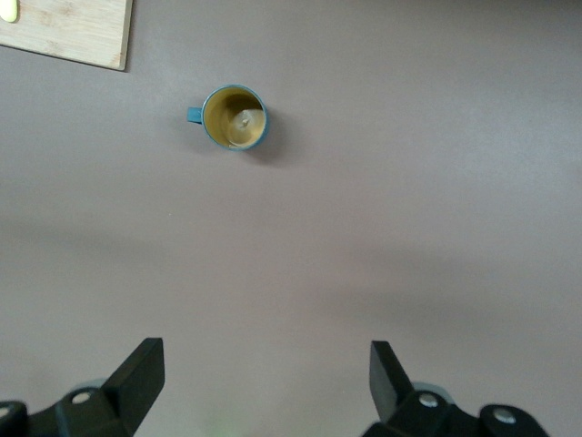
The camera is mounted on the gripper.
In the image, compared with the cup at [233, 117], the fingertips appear lower.
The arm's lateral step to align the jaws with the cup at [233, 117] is 7.7 centimetres left.
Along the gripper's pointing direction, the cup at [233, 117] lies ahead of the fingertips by 39.6 centimetres.
